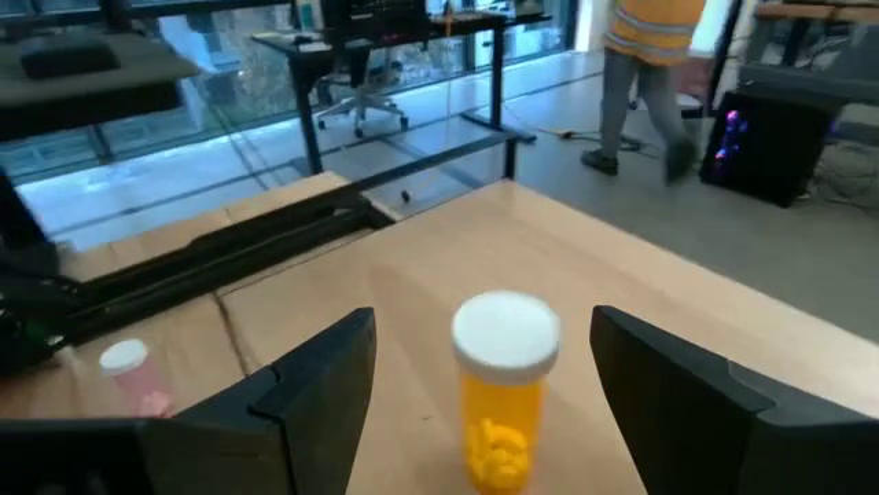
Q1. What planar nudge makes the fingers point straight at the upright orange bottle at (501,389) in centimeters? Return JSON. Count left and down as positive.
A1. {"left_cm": -0.3, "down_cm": 1.5}

